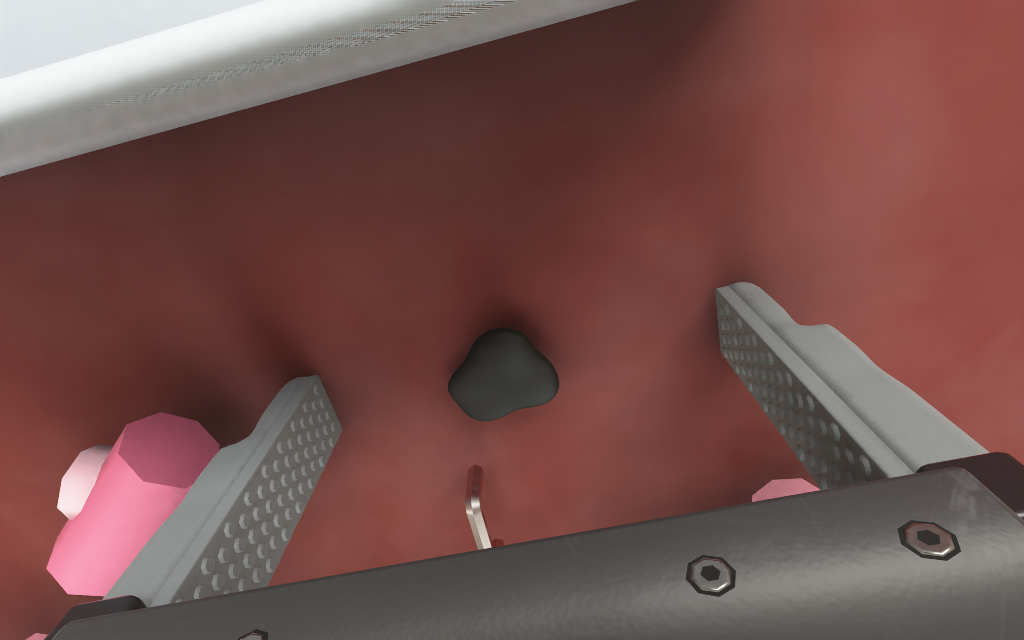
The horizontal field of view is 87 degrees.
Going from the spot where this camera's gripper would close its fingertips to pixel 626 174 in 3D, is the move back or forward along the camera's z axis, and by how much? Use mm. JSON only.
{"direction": "back", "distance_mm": 22}

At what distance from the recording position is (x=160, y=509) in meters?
0.132

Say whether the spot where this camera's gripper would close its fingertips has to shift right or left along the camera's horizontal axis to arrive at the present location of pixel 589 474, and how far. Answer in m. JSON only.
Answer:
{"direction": "right", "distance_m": 0.023}

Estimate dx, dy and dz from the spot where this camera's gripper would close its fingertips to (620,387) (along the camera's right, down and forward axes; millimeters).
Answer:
(30, 7, 3)

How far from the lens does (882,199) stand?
0.133m

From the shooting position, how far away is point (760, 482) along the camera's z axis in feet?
0.557

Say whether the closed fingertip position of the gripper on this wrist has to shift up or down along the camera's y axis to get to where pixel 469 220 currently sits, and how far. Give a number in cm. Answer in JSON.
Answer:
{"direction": "up", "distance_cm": 3.7}

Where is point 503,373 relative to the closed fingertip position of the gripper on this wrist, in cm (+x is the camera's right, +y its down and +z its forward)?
(-0.4, 0.2, -0.9)

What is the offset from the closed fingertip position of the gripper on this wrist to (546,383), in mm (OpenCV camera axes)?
(8, 5, -9)

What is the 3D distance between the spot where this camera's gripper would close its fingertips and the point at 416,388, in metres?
0.030

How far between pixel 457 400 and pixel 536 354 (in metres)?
0.027

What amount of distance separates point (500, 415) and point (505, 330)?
0.082 feet

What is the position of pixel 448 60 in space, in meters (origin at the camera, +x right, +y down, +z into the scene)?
(-0.014, -0.057, 0.120)

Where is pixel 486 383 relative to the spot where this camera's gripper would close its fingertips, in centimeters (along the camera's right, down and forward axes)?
(-0.8, 0.5, -0.7)

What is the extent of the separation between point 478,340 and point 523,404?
2.1cm

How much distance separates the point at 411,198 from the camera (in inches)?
5.24

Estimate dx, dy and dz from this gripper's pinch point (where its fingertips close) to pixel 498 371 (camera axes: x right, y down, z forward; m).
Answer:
(-0.005, 0.002, -0.009)

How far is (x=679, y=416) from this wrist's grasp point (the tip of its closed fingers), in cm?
5.1

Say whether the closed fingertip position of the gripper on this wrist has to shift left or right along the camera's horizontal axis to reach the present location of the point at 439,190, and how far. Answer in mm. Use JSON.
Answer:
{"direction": "left", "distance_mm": 19}

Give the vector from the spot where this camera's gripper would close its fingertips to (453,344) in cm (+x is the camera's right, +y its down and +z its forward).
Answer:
(-1.8, -0.5, -0.2)
